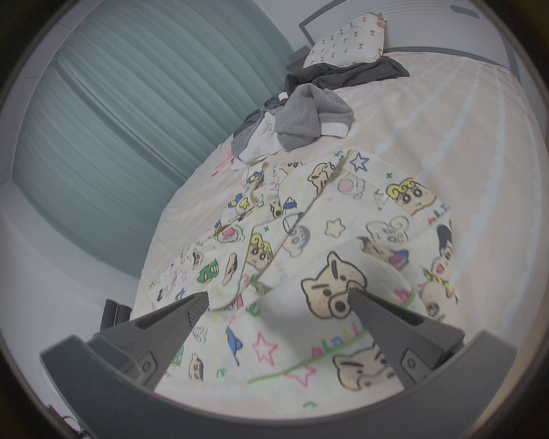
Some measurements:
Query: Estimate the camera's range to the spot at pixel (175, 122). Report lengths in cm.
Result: Close to 99.3 cm.
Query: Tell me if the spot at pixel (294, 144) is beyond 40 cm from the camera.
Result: no
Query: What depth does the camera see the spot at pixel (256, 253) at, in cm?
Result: It's about 18.5 cm away.
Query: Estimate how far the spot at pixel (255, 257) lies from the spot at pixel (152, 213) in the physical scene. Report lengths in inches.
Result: It comes to 67.2 in.
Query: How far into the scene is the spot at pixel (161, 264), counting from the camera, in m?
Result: About 0.447 m from the camera.
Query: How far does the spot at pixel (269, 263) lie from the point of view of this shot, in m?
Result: Looks like 0.177 m.
